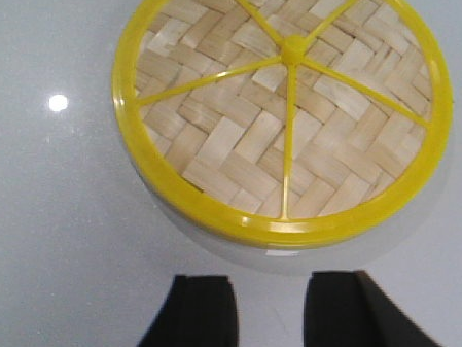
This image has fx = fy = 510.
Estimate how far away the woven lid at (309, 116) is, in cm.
32.6
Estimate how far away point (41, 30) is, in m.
0.342
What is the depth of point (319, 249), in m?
0.306
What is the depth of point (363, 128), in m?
0.306
